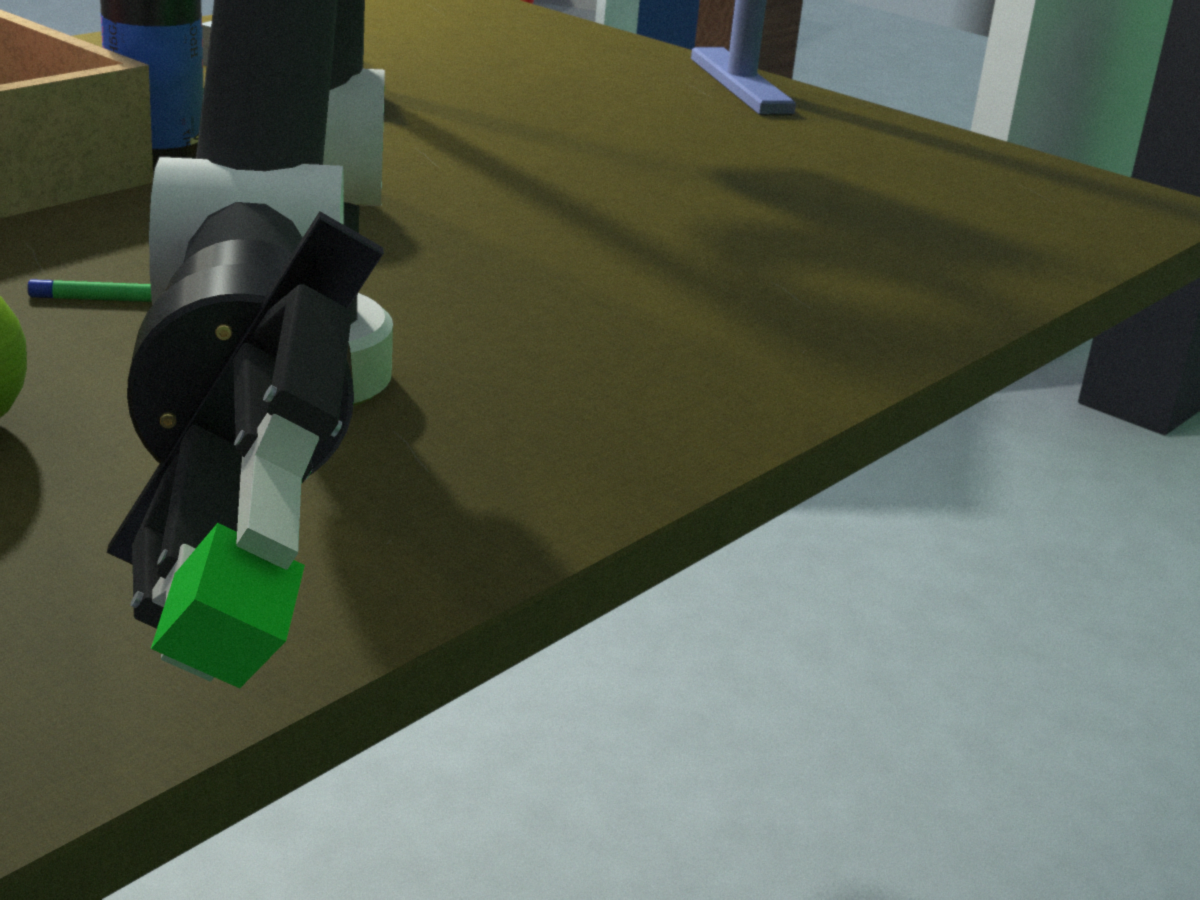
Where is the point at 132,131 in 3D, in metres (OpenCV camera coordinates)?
(-0.288, -0.196, 1.043)

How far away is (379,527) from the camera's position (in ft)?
2.347

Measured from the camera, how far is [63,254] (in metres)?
0.952

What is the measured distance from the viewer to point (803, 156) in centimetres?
123.4

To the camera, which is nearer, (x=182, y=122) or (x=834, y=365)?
(x=834, y=365)

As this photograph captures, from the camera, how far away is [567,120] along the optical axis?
4.149 ft

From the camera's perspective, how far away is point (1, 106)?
0.967m

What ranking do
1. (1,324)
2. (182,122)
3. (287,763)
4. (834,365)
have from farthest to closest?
1. (182,122)
2. (834,365)
3. (1,324)
4. (287,763)

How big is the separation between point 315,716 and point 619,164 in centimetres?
66.2

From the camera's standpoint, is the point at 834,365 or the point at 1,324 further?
the point at 834,365

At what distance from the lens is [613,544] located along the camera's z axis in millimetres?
719

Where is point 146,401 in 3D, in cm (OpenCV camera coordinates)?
(-13.7, -1.5, 51.3)

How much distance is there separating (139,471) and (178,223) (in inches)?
6.66

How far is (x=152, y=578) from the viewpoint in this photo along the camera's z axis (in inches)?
18.53

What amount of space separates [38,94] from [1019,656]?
1.584 meters

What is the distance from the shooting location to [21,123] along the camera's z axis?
0.981 metres

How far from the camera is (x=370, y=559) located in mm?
692

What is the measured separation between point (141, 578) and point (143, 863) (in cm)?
13.2

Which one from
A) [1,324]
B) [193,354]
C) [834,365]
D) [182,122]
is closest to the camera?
[193,354]

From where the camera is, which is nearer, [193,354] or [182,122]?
[193,354]

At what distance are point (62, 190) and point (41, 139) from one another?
3.6cm

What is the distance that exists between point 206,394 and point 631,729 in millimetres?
1543

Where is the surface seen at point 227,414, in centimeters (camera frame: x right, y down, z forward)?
(-11.3, -1.1, 51.3)
